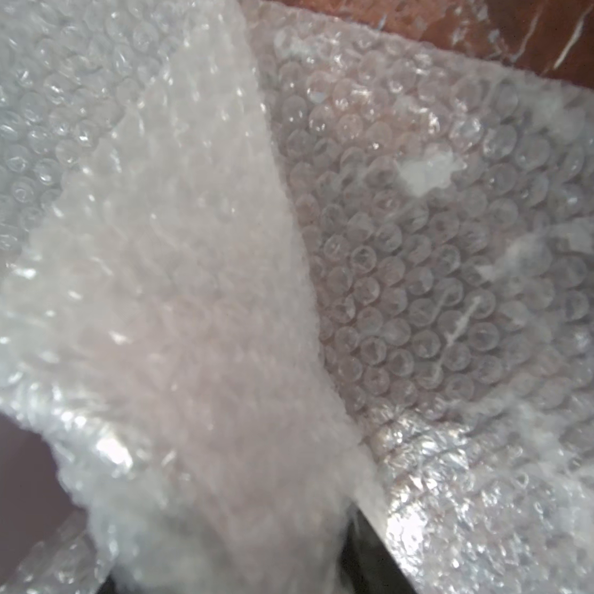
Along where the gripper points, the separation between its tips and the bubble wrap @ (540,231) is 5 cm.
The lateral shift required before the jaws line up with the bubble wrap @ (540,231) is 9 cm to the right.
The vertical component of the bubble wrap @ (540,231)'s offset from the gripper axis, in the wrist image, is 6 cm up.
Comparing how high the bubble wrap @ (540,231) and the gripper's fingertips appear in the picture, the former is higher.
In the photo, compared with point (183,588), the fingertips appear higher.
